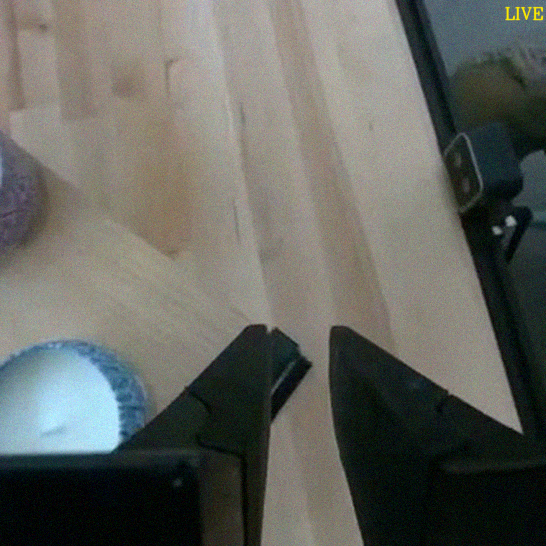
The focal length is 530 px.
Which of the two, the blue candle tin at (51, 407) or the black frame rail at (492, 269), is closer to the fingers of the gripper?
The blue candle tin sits closer.
